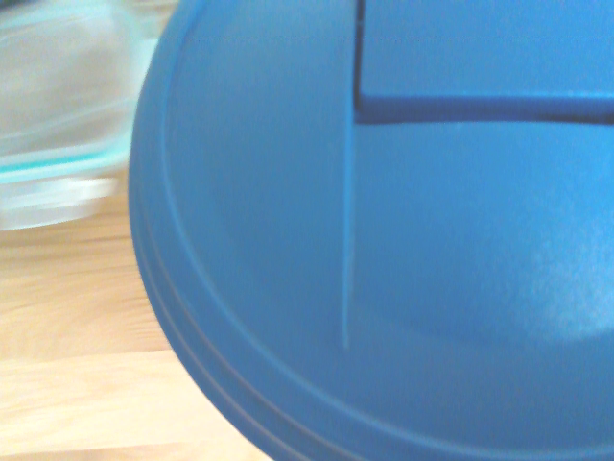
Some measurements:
Along the camera's viewing axis, the point at (23,137) is 323 millimetres out.
The distance between the camera and the point at (137,374) comes out to 323 millimetres.
Between the point at (153,333) and the point at (137,374), the distance is 23 millimetres.
The point at (55,255) has a depth from the camera of 351 millimetres.
A string stretched from the point at (65,375) to the point at (105,393) would measure 24 millimetres.
The point at (153,333) sits 333 millimetres from the camera.
The depth at the point at (69,335) is 331 millimetres.
